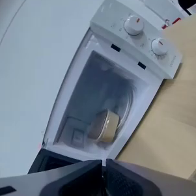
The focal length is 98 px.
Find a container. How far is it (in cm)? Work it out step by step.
Pixel: (107, 125)
Edges: (98, 142), (109, 110)
Size in pixels = sqrt((109 - 98)**2 + (142 - 110)**2) = 34 px
True size ~ 10.7 cm
Depth = focal length * true size / size in pixels = 98 * 10.7 / 34 = 30.8 cm
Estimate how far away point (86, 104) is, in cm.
50.1
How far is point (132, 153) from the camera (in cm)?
27.5
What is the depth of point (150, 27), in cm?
16.8
